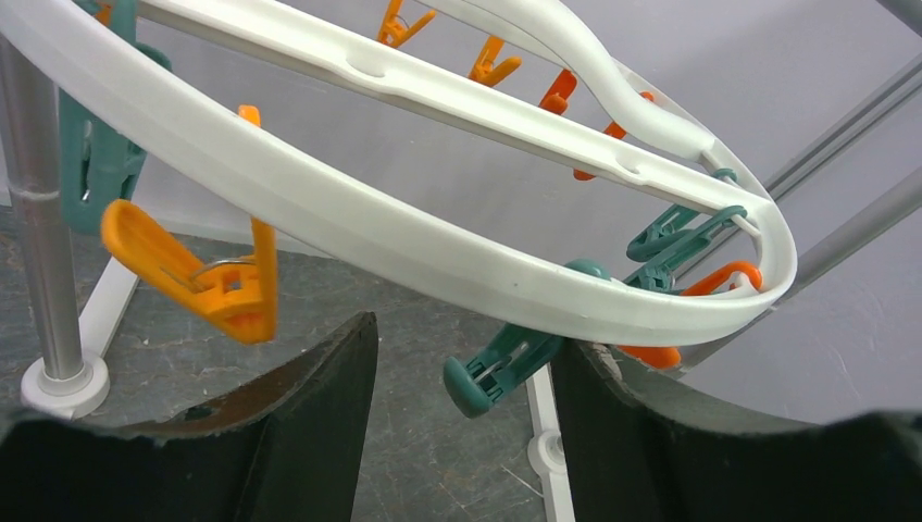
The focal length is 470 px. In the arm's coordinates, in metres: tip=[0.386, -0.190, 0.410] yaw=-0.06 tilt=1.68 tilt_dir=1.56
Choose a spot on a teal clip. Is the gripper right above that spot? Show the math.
Teal clip: at (523, 348)
Spot straight below the gripper: below the picture
Error right in the picture ~ 0.008 m
Error up in the picture ~ -0.021 m, ignoring height (the point only appears above the landing spot because of the viewpoint)
Picture right, in the arm's axes = (cos(yaw), sin(yaw)) = (cos(-0.06), sin(-0.06)) = (0.998, -0.060)
Picture up, in the arm's axes = (-sin(yaw), cos(yaw)) = (0.060, 0.998)
Move = error right * picture right + error up * picture up = 0.008 * (0.998, -0.060) + (-0.021) * (0.060, 0.998) = (0.007, -0.021) m
Goal = tip + move = (0.386, -0.190) + (0.007, -0.021) = (0.393, -0.211) m
Length of the move = sqrt(0.007**2 + (-0.021)**2) = 0.022 m
Lined up (within 0.02 m)? 0.022 >= 0.02, so no
